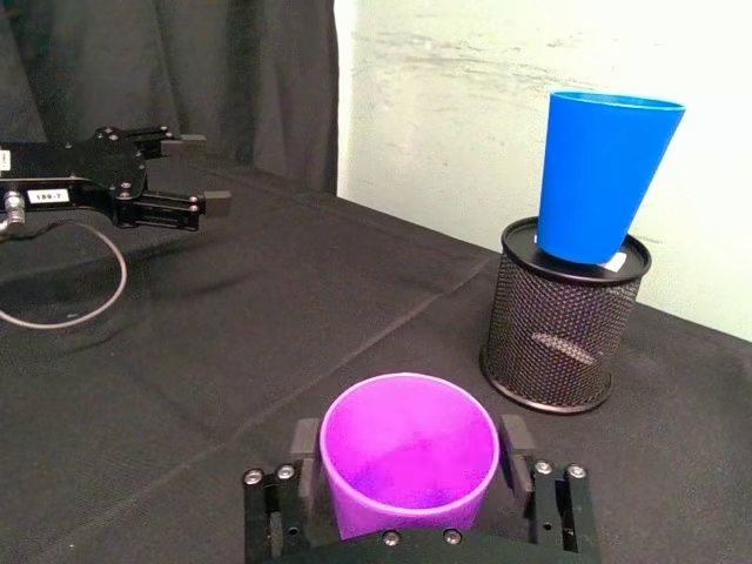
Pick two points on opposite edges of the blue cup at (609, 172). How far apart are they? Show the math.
True span ≈ 9.2 cm
Edges: (600, 264), (618, 95)
Apparent span = √((618 − 600)² + (264 − 95)²) = 170 px
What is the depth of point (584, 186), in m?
0.224
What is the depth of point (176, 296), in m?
0.390
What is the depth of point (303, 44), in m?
0.834
